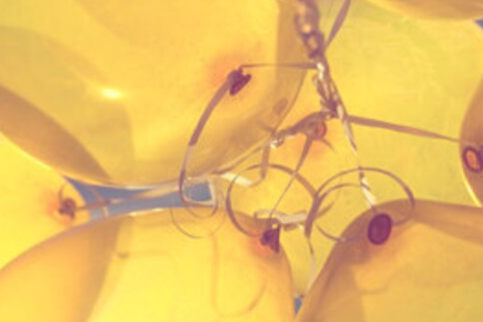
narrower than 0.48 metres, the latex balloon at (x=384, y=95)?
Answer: Yep
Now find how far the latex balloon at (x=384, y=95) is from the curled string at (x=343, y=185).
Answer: 0.120 metres
